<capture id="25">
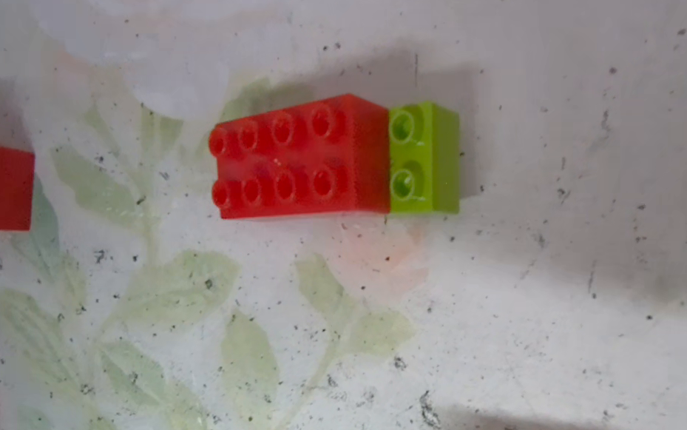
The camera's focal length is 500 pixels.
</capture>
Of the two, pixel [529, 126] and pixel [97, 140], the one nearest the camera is pixel [529, 126].
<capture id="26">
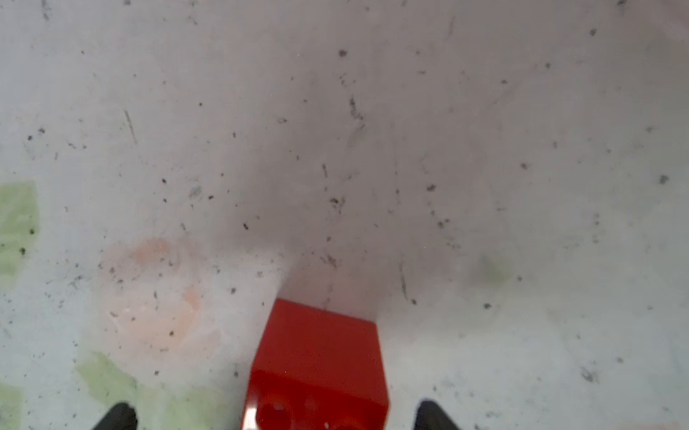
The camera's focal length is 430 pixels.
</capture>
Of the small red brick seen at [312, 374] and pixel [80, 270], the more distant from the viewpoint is pixel [80, 270].
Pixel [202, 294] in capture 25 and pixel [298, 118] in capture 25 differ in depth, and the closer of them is pixel [298, 118] in capture 25.
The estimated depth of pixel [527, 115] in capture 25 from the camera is 17.7 cm.
